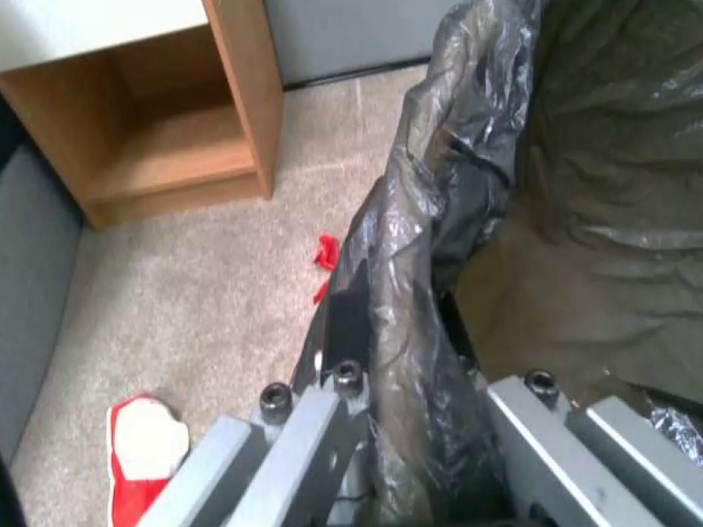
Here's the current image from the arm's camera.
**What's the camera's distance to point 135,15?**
56.7 cm

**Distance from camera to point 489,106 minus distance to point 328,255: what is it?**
-53.1 cm

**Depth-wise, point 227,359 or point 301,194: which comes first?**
point 227,359

